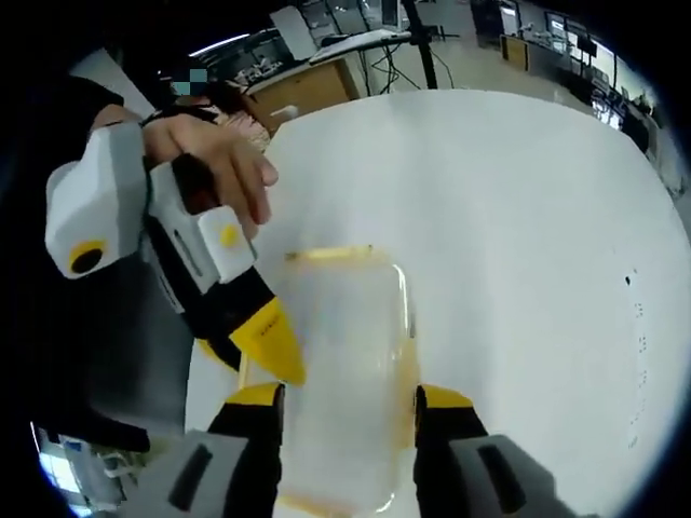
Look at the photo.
Q1. I'd like to know which is nearer the camera: the latch seen at (408,362) or the container seen at (346,324).
A1. The latch.

Q2. Depth reading at point (248,231)?
A2. ~116 millimetres.

Q3. Can you see whether point (280,92) or point (287,441) is farther from the camera?
A3. Point (280,92).

Q4. Checking: how far is point (371,324) from my camera right now?
A4. ~203 millimetres.

